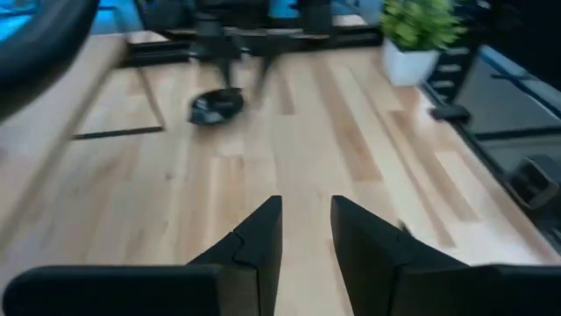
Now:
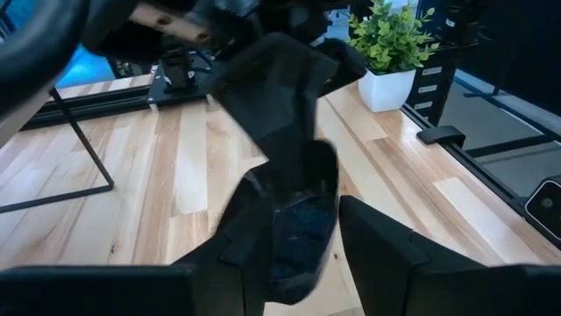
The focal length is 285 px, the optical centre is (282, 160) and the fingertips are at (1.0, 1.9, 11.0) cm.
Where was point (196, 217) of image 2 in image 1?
[234, 160]
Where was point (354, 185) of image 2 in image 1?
[368, 148]
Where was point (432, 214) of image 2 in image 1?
[429, 178]
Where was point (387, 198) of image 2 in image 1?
[393, 161]
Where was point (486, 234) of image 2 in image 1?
[469, 199]
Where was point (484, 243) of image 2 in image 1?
[466, 205]
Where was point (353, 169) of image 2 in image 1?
[368, 134]
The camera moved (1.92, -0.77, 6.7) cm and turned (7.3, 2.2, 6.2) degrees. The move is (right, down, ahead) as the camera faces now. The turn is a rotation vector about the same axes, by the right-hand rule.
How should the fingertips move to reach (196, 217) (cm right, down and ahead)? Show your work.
Match in image 1: (234, 160)
Lens distortion: small
Without the rotation = (234, 160) rotated by (-7.3, -2.2, -6.2) degrees = (224, 202)
Disparity in x = 224 - 196 = 28 px
Pixels from centre = 224 - 282 = -58 px
Depth = (focal length × move right - pixels from centre × move ahead) / disparity = (285 × 1.92 - (-58) × 6.7) / 28 = (547.2 - (-388.6)) / 28 = 935.8 / 28 = 33.4 cm
Right of the camera = (x - centre x) × depth / focal length = (196 - 282) × 33.4 / 285 = -10.1 cm
Down from the camera = (y - centre y) × depth / focal length = (217 - 160) × 33.4 / 285 = 6.7 cm
From the fingertips = (right, down, depth) - fingertips = (-10.1, 6.7, 33.4) - (1.0, 1.9, 11.0) = (-11.1, 4.8, 22.4) cm
Between the fingers? no
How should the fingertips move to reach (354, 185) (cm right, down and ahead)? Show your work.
Match in image 1: (368, 148)
Lens distortion: small
Without the rotation = (368, 148) rotated by (-7.3, -2.2, -6.2) degrees = (356, 176)
Disparity in y = 176 - 185 = -9 px, too small to triangulate
Estimated depth ≈ 34.4 cm
Right of the camera = (x - centre x) × depth / focal length = (354 - 282) × 34.4 / 285 = 8.7 cm
Down from the camera = (y - centre y) × depth / focal length = (185 - 160) × 34.4 / 285 = 3.0 cm
From the fingertips = (right, down, depth) - fingertips = (8.7, 3.0, 34.4) - (1.0, 1.9, 11.0) = (7.7, 1.1, 23.4) cm
Between the fingers? no
